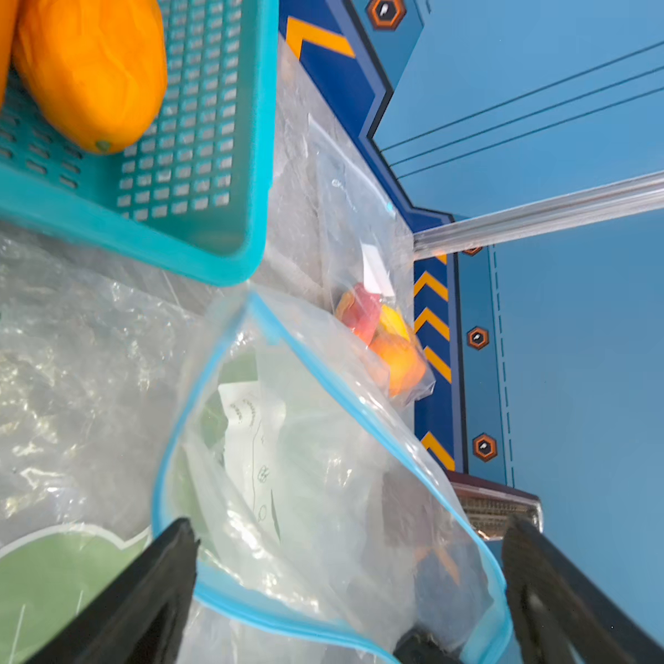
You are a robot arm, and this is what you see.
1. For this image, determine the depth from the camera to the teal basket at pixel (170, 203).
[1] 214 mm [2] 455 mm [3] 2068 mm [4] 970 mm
1
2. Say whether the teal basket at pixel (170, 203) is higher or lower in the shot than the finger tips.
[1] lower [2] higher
2
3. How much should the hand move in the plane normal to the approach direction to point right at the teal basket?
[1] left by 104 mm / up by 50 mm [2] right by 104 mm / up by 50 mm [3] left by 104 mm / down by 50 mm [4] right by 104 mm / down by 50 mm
1
